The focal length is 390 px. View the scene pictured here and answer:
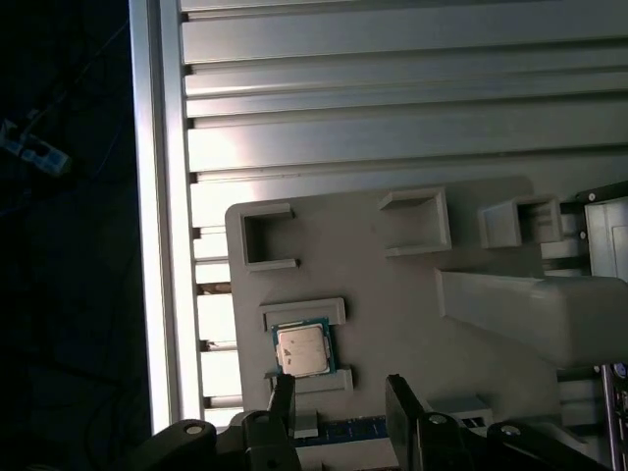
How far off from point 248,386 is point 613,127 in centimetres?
32.3

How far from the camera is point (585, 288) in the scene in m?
0.131

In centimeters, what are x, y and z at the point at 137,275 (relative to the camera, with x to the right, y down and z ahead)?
(-49.3, 9.7, 108.2)

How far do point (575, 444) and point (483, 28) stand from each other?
0.943 feet

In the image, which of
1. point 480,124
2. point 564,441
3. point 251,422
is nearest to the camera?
point 251,422

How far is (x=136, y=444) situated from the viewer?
107.3 centimetres

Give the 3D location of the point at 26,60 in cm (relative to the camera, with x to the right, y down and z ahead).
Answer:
(-82.5, -51.9, 110.3)

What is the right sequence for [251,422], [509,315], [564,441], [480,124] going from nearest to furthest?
[251,422] → [509,315] → [564,441] → [480,124]

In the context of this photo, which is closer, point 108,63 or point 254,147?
point 254,147

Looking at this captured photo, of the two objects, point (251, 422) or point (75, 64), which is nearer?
point (251, 422)

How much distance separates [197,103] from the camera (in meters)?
0.280

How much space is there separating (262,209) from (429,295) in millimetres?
129

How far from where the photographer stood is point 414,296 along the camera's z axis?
0.269 metres

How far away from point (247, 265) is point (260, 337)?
63mm

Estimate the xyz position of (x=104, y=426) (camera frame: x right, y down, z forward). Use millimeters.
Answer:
(-584, 518, 1071)

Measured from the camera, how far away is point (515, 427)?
103 millimetres

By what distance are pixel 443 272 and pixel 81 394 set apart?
1.164 m

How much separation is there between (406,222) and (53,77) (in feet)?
4.099

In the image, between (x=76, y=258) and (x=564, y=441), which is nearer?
(x=564, y=441)

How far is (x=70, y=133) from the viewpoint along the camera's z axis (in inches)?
43.07

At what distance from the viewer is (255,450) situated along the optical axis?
0.085 meters

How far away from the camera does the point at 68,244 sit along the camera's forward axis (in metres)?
1.078

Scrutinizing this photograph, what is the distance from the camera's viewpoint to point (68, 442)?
1.072 m
